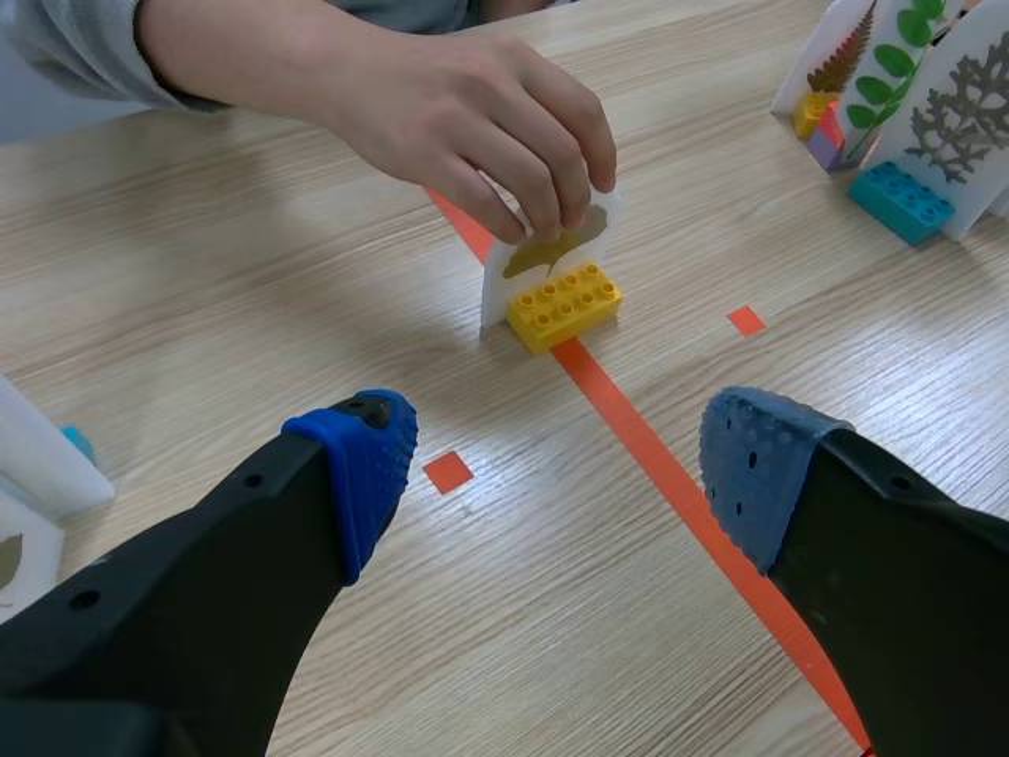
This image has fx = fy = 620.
[request] Is the gripper opening of 8 cm too narrow to fit around the yellow brick at pixel (576, 300)? True or false?
[reply] False.
[request] To get the leaf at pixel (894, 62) over to the white card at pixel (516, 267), would it have to go right or left in the image?
[reply] Left.
[request] Does the white card need to move down or up in the image so that it reaches the leaf?
[reply] Up.
[request] For the leaf to end up at the yellow brick at pixel (576, 300), does it shift right or left?
[reply] Left.
[request] Regarding the picture, is the leaf down or up from the yellow brick at pixel (576, 300)?
[reply] Up.
